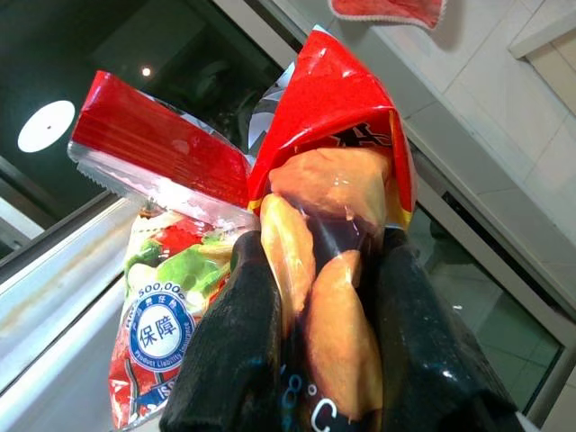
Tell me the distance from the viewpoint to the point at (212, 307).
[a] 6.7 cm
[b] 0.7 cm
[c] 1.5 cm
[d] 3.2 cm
a

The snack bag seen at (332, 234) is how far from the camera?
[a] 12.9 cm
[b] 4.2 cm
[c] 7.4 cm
c

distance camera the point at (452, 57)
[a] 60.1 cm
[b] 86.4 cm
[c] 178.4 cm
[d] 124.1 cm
b

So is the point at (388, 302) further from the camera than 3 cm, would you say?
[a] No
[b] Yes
b

